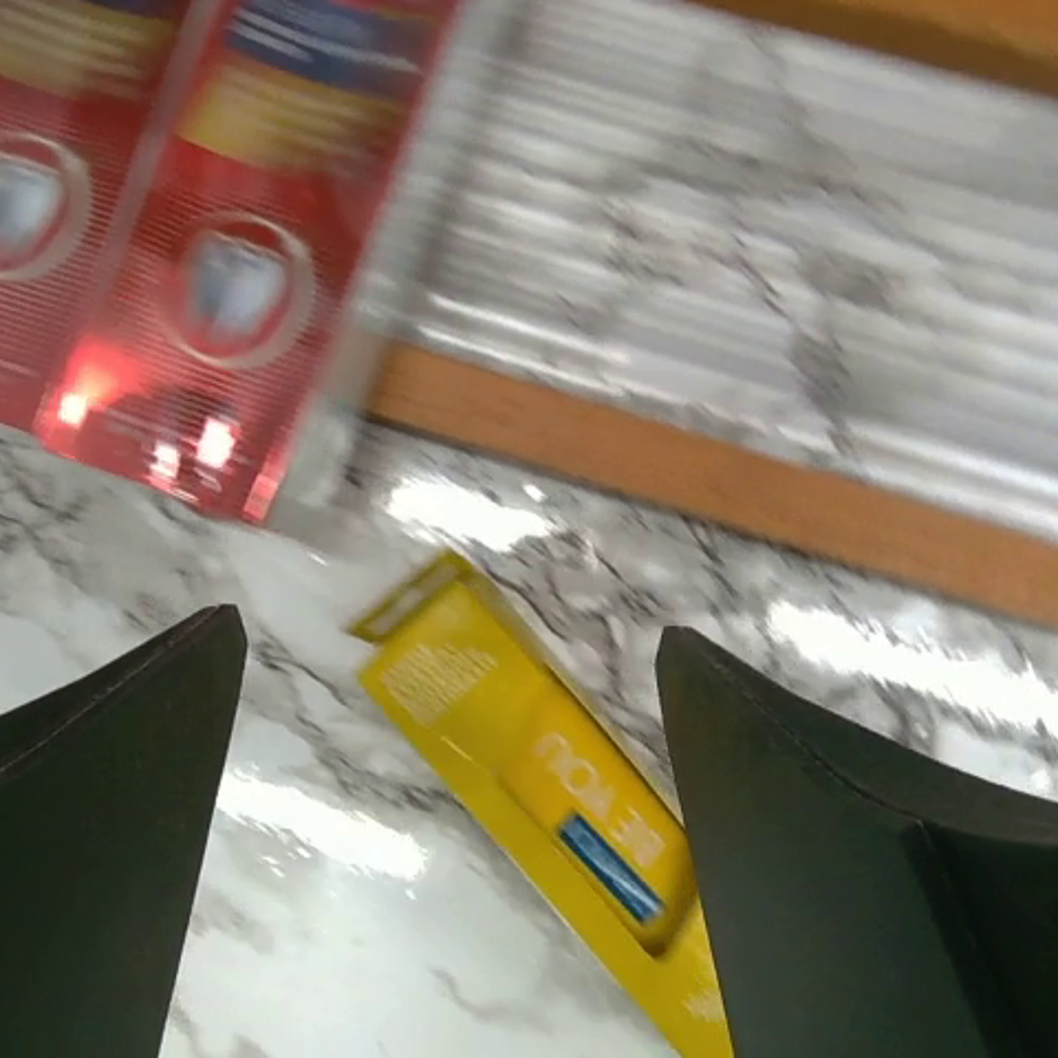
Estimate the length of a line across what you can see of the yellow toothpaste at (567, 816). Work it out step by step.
True size ≈ 3.8 cm
Opposite edges: (516, 860), (631, 763)
Size in pixels = sqrt((631 - 516)^2 + (860 - 763)^2) = 150 px
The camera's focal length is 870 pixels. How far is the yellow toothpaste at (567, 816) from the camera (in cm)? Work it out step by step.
Depth = focal length * true size / size in pixels = 870 * 3.8 / 150 = 22.0 cm
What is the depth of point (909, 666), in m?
0.24
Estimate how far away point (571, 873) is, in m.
0.21
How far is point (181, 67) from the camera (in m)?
0.20
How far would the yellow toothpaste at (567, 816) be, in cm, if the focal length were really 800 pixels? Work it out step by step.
Depth = focal length * true size / size in pixels = 800 * 3.8 / 150 = 20.3 cm
